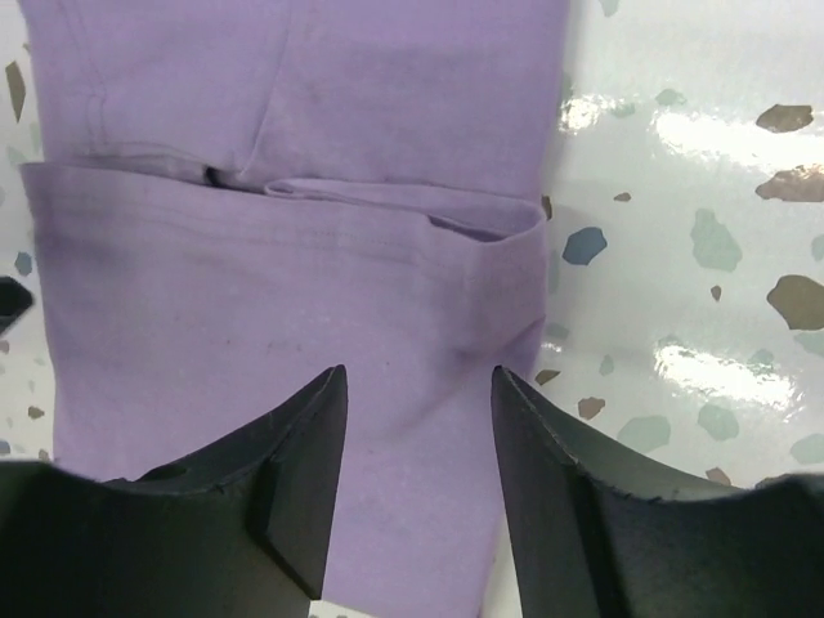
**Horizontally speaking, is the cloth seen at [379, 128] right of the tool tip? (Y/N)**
N

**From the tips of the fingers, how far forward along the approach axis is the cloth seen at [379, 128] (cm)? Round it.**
9

